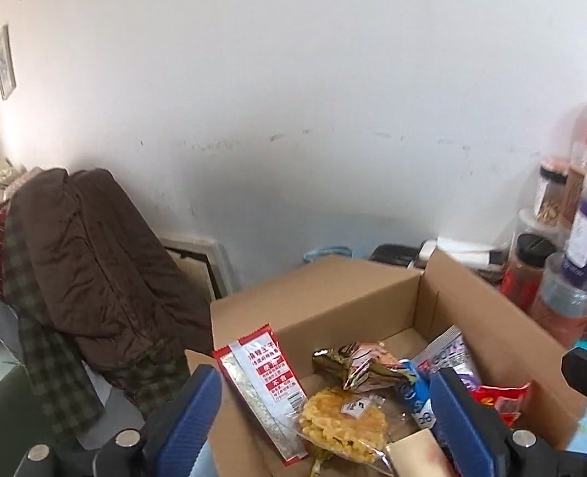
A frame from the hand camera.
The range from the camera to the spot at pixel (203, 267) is 909 mm.
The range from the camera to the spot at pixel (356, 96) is 507 mm.
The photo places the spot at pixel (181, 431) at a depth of 77 mm.
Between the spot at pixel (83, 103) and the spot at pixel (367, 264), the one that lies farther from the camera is the spot at pixel (83, 103).
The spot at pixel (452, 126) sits 451 mm from the camera.
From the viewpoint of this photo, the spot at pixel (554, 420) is 189 mm away.
